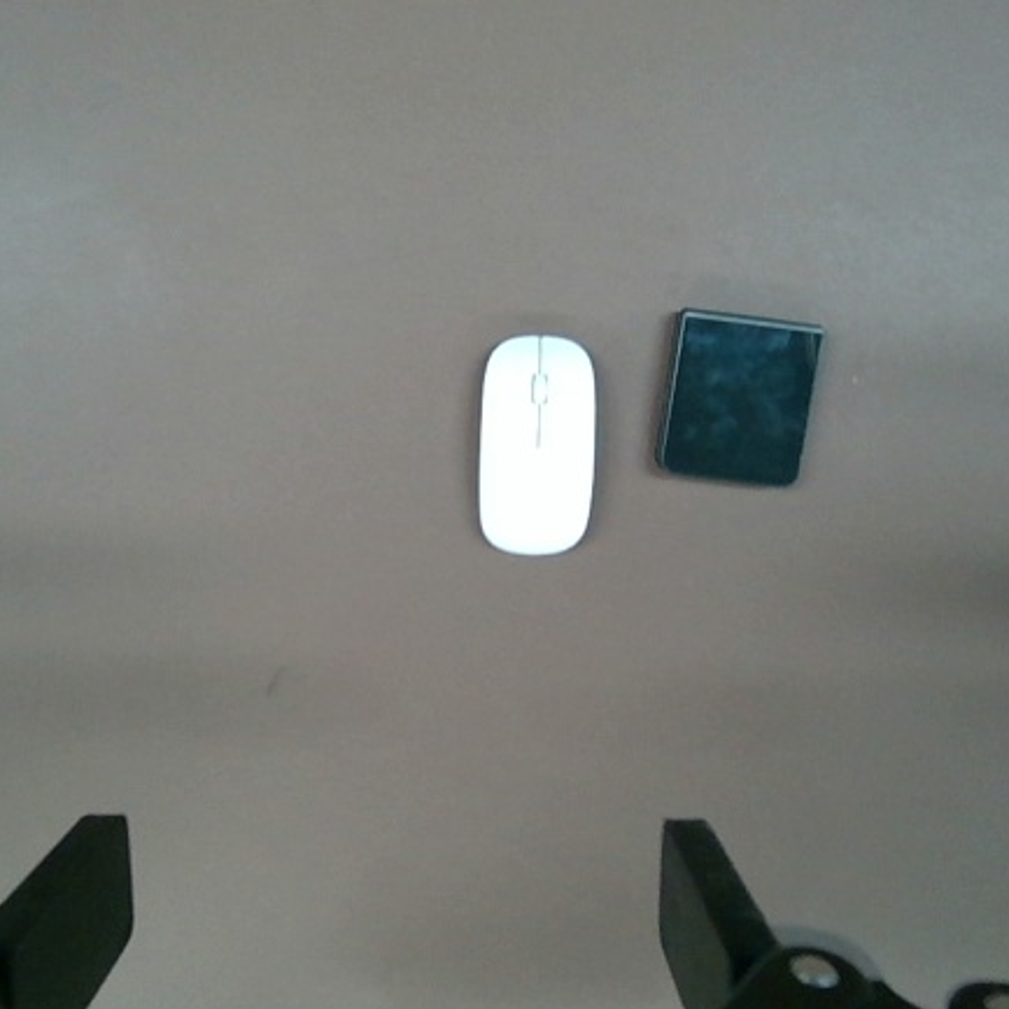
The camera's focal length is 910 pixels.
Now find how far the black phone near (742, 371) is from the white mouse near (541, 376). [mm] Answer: 102
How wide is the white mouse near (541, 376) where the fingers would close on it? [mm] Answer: 56
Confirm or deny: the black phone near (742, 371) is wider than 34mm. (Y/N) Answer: Y
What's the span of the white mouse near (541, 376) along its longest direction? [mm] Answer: 110
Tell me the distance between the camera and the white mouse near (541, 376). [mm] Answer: 451
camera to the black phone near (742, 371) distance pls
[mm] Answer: 456
